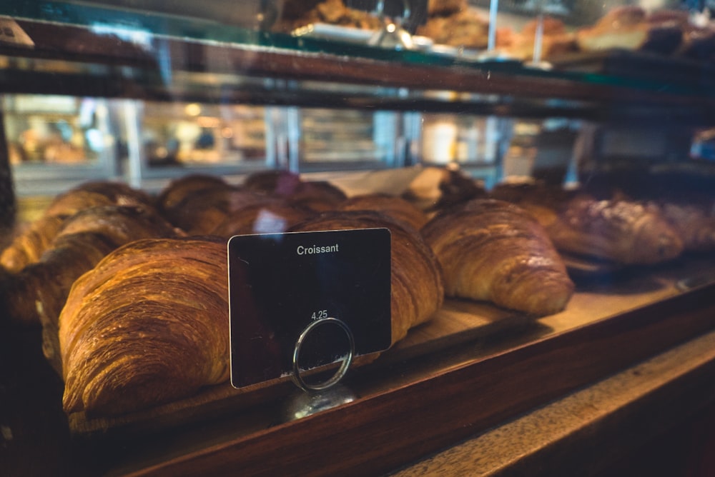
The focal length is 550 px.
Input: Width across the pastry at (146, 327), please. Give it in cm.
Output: 7.9 centimeters
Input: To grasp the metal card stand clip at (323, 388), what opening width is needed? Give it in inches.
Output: 1.4 inches
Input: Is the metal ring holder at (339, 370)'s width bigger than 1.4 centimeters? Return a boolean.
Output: true
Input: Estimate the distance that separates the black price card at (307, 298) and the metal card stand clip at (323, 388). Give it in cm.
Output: 5.4 centimeters
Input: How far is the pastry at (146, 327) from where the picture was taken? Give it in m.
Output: 0.254 meters
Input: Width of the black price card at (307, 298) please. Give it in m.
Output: 0.085 meters
